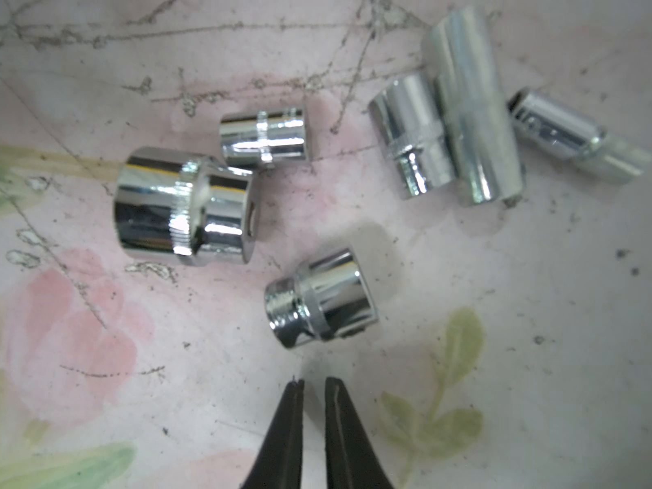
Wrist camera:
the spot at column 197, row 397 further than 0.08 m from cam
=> Yes
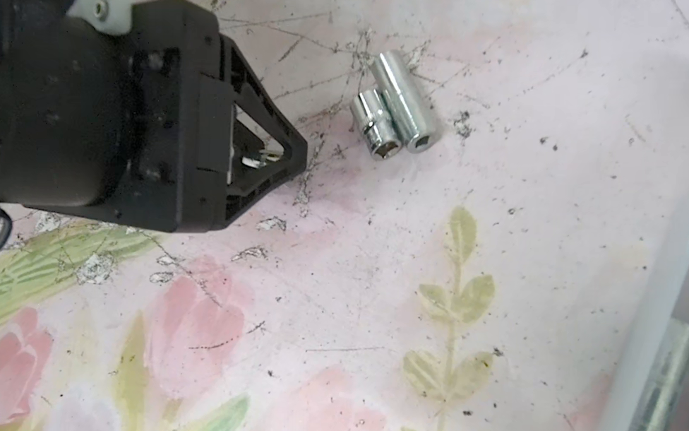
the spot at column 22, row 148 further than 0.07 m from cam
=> Yes
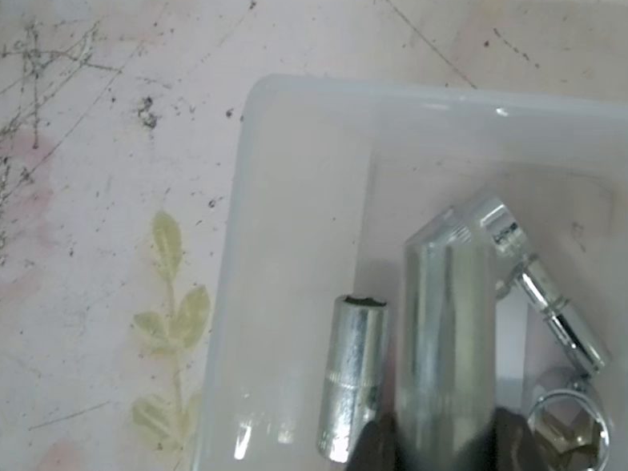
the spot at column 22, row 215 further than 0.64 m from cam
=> No
